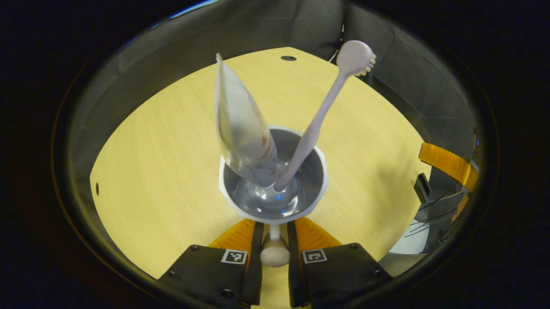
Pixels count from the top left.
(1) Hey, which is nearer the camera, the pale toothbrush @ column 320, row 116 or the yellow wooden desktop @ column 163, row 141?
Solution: pale toothbrush
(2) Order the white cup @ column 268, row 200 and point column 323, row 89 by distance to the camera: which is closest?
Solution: white cup @ column 268, row 200
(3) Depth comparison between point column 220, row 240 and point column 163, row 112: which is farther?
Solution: point column 163, row 112
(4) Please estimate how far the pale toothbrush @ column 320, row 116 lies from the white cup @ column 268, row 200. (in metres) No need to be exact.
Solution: 0.11
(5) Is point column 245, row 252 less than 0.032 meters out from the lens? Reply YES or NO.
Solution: NO
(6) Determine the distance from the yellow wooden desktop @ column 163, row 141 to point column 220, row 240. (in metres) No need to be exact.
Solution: 0.29
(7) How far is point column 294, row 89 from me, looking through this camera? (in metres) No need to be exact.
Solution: 0.31
